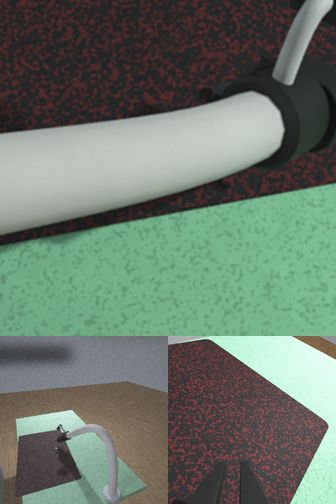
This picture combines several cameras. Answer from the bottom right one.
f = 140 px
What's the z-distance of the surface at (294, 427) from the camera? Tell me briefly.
Approximately 24.8 cm.
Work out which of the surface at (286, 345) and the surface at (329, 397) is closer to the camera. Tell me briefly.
The surface at (329, 397) is closer.
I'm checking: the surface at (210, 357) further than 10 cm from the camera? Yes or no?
yes
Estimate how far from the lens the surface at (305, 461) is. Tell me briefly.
The camera is 20.8 cm from the surface at (305, 461).
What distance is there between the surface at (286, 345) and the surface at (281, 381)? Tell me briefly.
Looks like 24.6 cm.
